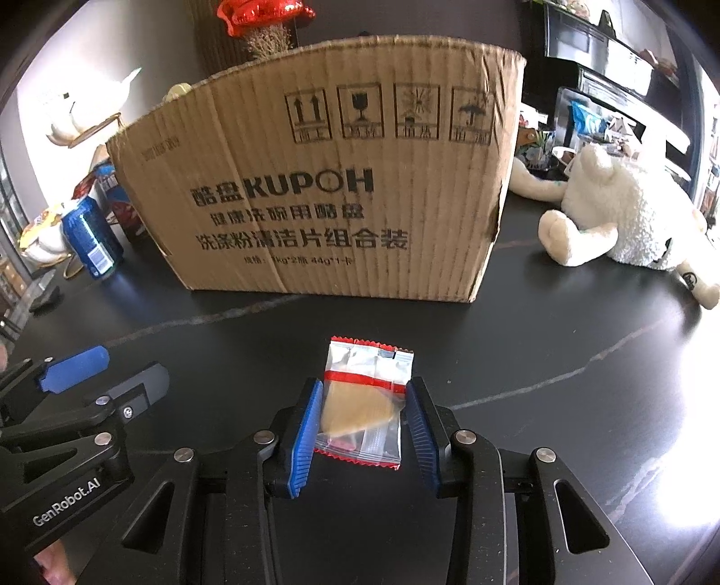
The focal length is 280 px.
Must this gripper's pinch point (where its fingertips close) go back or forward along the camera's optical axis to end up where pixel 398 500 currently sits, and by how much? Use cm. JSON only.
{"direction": "back", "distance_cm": 2.2}

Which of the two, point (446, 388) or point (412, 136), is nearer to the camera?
point (412, 136)

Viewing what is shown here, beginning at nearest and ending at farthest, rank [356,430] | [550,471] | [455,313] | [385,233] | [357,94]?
[550,471], [357,94], [356,430], [385,233], [455,313]

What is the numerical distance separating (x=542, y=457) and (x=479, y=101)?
0.410ft

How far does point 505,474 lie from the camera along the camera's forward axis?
0.07 meters

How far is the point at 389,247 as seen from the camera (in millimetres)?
146

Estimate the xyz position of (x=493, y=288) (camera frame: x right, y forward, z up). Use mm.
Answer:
(93, 183, 15)

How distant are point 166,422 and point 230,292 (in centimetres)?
11.2

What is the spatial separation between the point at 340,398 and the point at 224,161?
0.417ft

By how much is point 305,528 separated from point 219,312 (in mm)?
159

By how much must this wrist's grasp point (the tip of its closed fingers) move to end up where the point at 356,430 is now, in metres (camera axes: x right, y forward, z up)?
(-0.004, -0.016, -0.016)

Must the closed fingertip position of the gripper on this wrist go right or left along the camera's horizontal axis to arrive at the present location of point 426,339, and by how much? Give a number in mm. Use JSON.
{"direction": "right", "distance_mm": 36}

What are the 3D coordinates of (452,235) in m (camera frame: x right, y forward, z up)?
(0.044, 0.132, 0.038)

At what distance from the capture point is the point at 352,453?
108mm

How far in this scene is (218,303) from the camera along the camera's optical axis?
0.20 m

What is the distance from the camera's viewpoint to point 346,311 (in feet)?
0.59

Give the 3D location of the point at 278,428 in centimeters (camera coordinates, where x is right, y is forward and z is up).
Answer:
(-2.9, 8.6, -4.1)

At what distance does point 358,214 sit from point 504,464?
0.12 m

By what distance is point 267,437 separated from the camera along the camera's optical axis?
0.08 metres

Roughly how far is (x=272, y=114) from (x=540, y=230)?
0.21 meters

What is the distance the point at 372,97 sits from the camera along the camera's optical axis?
0.08 metres

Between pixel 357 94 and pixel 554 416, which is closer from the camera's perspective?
pixel 357 94

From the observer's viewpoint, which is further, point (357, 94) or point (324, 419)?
point (324, 419)

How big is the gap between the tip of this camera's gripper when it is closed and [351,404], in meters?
0.01

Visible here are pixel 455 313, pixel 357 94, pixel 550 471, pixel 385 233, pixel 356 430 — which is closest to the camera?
pixel 550 471

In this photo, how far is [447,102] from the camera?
8.0 centimetres

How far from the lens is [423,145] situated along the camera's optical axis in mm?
97
